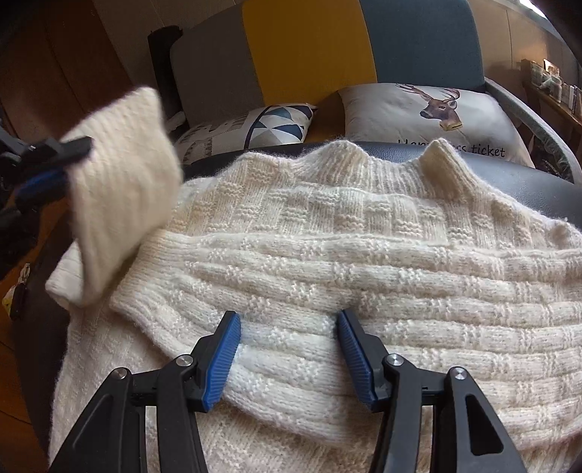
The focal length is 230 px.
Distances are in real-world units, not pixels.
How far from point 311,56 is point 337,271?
0.720 meters

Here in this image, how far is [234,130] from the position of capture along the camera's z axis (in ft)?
1.886

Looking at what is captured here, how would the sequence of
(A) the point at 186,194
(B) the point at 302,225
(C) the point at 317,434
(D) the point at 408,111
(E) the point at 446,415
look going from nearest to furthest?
(E) the point at 446,415 < (C) the point at 317,434 < (B) the point at 302,225 < (A) the point at 186,194 < (D) the point at 408,111

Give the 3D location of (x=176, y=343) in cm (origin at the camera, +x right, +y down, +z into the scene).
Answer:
(-6.4, 5.9, 10.8)

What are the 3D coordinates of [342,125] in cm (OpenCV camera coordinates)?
(15.0, -32.9, 61.9)

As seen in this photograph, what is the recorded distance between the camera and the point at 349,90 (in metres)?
0.553

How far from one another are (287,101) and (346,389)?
0.792m

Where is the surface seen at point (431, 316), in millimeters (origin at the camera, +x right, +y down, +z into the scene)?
(73, 39, 98)

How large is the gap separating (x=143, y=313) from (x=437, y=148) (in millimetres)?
237

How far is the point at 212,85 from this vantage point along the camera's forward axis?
2.293ft

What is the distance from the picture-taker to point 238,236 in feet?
0.501

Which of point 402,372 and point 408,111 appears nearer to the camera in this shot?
point 402,372

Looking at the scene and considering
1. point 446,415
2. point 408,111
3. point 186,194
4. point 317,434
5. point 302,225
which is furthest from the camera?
point 408,111

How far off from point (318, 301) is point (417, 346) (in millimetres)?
57

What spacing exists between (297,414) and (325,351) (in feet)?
0.110

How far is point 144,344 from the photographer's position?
0.116 meters

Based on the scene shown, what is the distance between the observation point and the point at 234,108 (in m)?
0.747

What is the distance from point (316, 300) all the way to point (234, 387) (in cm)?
6.1

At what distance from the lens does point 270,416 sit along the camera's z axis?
8.2 centimetres

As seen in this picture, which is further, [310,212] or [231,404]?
[310,212]

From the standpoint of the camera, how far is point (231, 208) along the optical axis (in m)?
0.176

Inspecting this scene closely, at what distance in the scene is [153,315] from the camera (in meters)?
0.121

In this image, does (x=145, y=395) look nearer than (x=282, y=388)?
Yes
